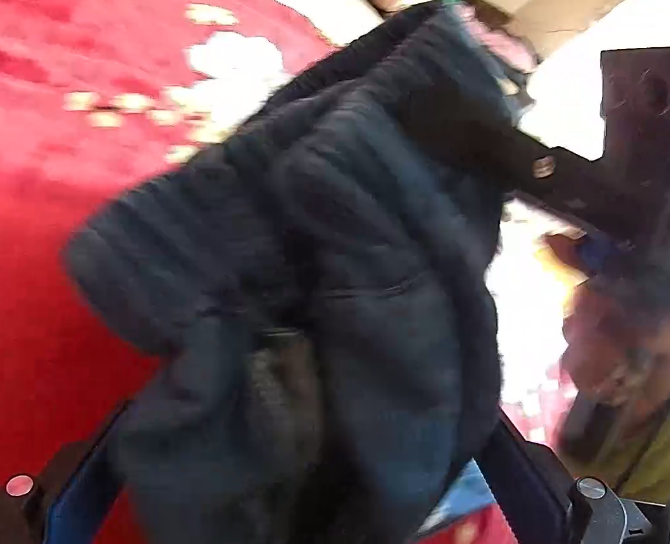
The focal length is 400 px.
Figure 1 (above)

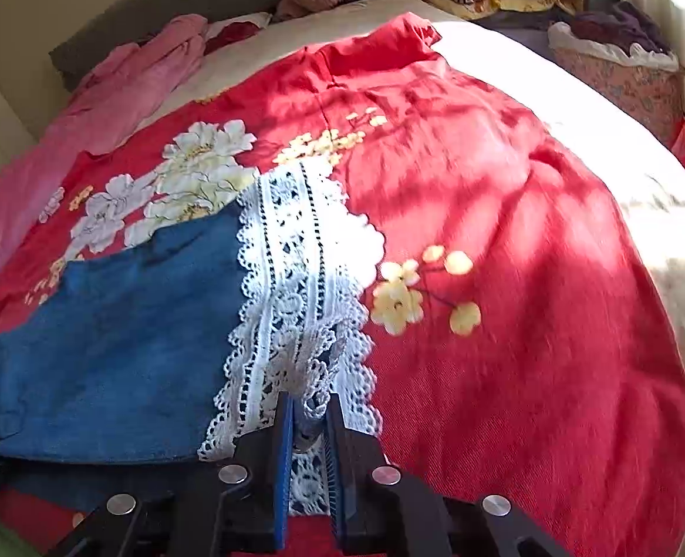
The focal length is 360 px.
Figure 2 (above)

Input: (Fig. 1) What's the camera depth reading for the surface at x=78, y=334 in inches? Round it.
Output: 5 inches
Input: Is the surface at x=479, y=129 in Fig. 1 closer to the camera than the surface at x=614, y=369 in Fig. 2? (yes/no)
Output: yes
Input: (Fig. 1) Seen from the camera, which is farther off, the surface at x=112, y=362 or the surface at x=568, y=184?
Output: the surface at x=112, y=362
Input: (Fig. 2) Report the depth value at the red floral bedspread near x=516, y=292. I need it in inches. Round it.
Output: 7 inches
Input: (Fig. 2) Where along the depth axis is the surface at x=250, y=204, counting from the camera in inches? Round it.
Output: 10 inches
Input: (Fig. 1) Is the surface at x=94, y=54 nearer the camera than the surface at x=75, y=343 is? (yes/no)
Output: no
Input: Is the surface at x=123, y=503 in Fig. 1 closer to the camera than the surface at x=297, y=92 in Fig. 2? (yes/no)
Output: yes
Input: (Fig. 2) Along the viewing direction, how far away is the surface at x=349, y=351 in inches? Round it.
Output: 6 inches
